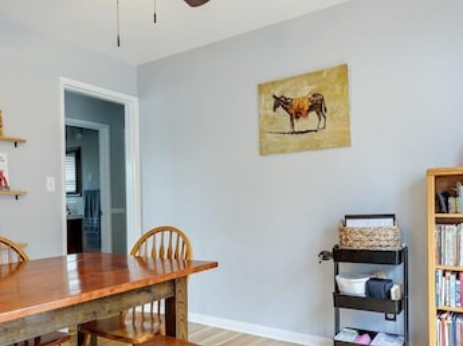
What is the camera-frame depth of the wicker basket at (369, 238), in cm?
229.1
